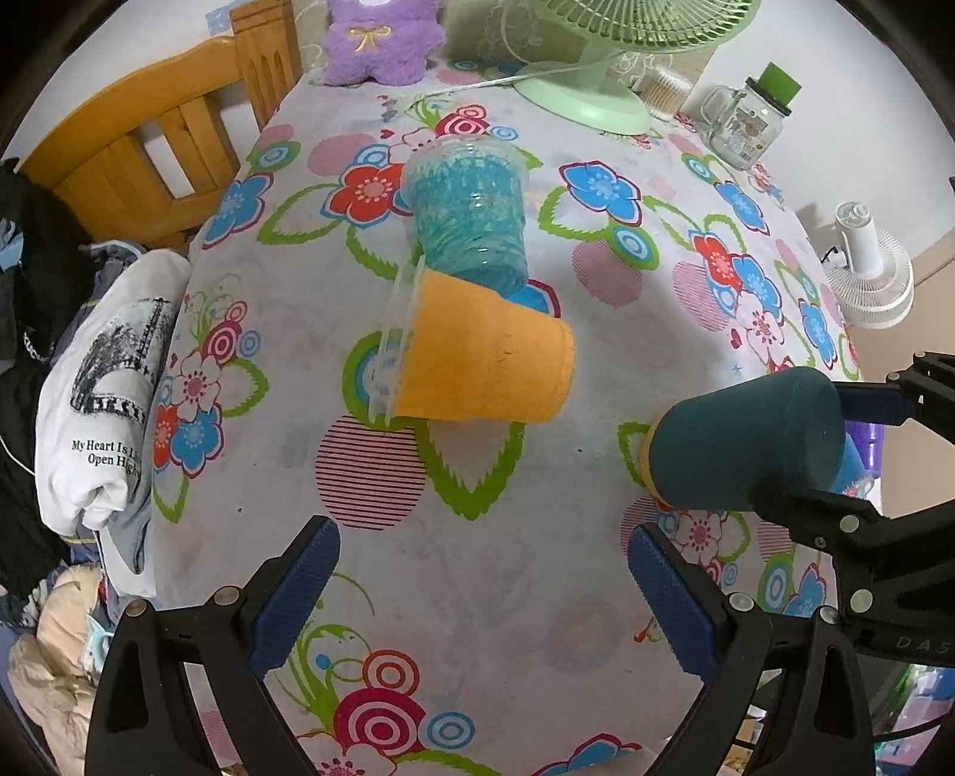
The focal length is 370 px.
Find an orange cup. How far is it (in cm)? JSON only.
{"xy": [483, 365], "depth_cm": 14.0}
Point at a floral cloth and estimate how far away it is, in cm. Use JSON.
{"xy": [477, 567], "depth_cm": 17.5}
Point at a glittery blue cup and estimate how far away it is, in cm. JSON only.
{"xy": [468, 215], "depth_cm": 16.1}
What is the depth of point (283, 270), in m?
0.200
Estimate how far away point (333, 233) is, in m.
0.212
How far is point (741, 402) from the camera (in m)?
0.127
